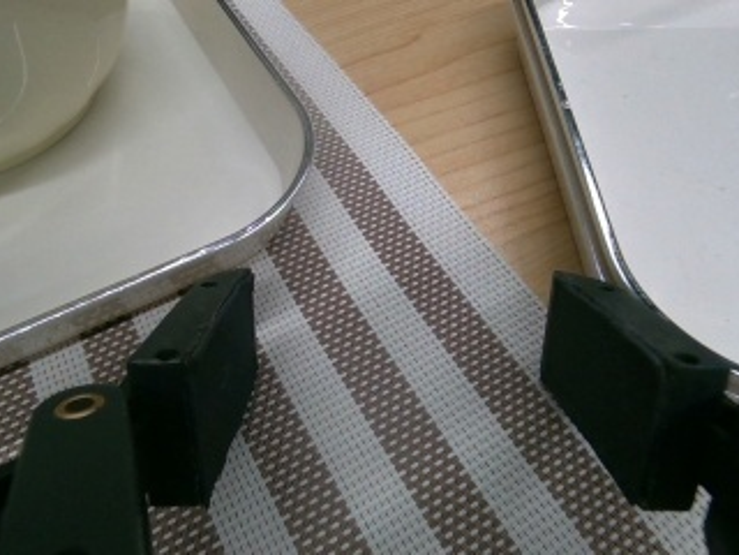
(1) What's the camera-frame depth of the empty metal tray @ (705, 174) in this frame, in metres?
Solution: 0.130 metres from the camera.
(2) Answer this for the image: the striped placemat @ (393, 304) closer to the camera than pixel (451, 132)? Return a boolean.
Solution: True
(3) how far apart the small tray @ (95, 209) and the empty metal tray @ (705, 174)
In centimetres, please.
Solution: Just about 15.4 centimetres.
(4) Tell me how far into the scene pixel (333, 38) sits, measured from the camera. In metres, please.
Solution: I'd say 0.165 metres.
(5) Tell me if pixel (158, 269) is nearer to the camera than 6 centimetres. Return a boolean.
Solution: False
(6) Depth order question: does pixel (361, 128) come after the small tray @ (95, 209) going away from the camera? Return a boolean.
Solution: True
